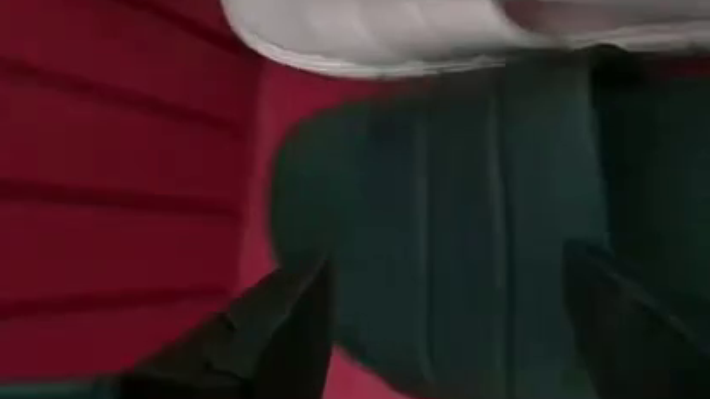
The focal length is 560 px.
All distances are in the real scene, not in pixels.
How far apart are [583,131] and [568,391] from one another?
0.058 metres

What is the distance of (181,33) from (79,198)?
0.219 feet

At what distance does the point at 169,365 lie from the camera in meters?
0.064

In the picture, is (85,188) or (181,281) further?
(181,281)

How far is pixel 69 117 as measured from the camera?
0.170m

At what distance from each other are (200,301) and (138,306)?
2.6 centimetres

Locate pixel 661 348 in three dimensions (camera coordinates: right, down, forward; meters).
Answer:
(0.041, 0.020, 0.072)

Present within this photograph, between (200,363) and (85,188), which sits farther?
(85,188)

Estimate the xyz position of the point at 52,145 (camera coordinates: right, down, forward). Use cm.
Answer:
(-8.7, -1.6, 16.6)

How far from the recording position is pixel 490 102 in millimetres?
137

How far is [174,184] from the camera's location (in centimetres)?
20.3

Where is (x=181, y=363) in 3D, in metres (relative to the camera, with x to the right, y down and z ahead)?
(-0.019, 0.018, 0.064)

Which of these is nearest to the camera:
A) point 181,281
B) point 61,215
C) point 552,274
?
point 552,274

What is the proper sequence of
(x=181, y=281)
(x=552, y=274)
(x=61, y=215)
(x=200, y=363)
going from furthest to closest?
(x=181, y=281) → (x=61, y=215) → (x=552, y=274) → (x=200, y=363)

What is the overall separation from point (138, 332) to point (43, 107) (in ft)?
0.263

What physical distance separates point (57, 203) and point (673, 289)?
0.531 feet

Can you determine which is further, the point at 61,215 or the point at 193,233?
the point at 193,233

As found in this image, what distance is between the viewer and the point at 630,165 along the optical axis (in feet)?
0.437

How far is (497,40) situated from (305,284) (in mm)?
86

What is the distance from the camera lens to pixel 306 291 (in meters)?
0.084

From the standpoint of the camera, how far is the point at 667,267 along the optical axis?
0.411 feet

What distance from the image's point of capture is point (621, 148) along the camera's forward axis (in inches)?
5.31

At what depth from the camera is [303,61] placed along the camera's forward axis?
0.201m
